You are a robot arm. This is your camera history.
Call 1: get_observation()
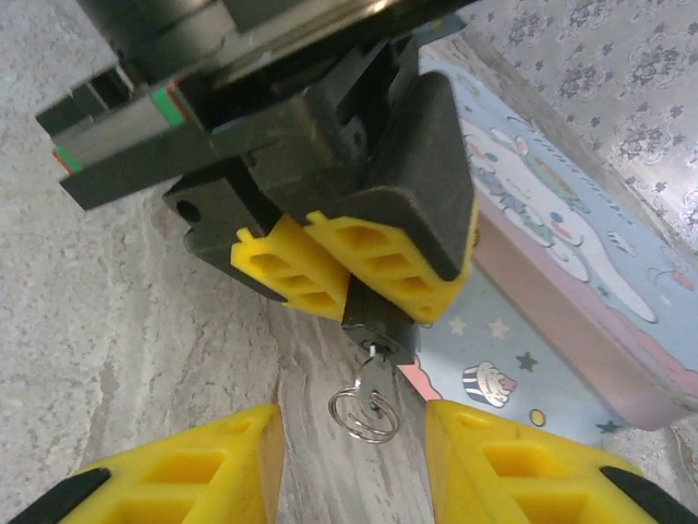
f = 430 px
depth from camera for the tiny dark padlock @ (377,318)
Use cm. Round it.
12 centimetres
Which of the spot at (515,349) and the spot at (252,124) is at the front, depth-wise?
the spot at (252,124)
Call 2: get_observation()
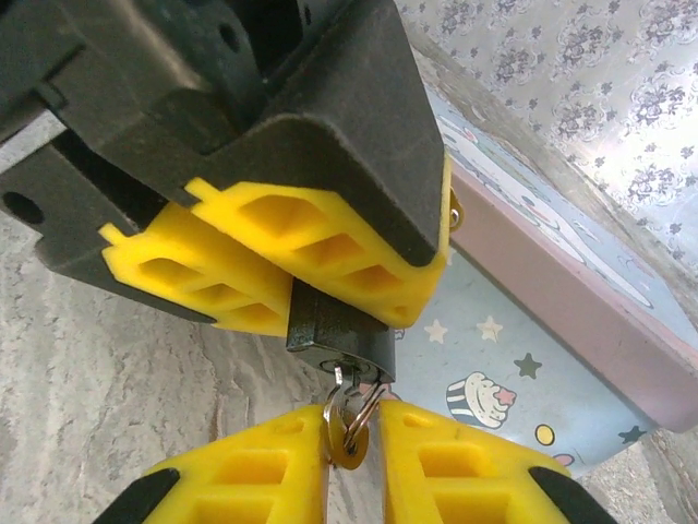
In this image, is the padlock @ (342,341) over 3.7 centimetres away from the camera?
yes
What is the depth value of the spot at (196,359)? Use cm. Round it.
15 centimetres
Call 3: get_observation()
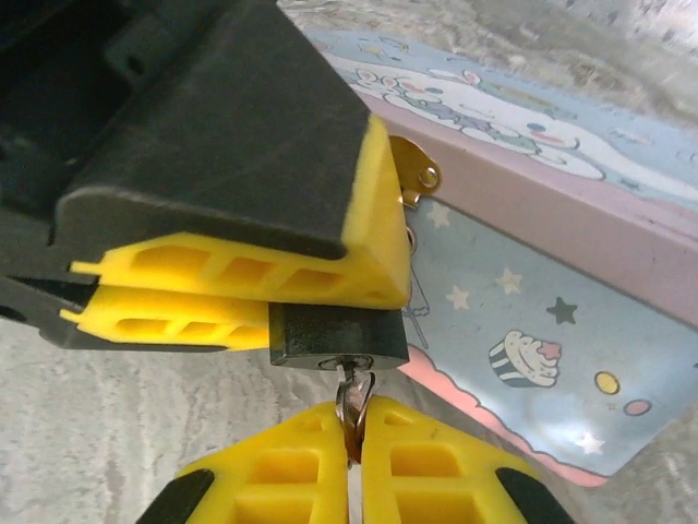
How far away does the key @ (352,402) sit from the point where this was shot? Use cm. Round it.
9 centimetres
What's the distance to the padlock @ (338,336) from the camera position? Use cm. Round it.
8 centimetres
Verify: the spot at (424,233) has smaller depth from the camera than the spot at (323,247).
no
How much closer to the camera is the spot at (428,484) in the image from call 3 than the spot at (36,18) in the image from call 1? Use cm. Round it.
16 centimetres
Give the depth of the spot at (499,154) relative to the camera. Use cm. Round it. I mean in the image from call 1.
18 centimetres
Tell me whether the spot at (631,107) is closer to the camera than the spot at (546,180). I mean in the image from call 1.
no
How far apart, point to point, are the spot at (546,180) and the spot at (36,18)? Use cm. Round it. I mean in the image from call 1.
27 centimetres
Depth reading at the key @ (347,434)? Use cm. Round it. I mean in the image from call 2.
10 centimetres
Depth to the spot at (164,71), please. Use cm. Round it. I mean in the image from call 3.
6 centimetres
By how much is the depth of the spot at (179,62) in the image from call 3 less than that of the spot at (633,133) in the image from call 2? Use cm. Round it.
44 centimetres
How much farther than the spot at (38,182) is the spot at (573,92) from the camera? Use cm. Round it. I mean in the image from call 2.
47 centimetres
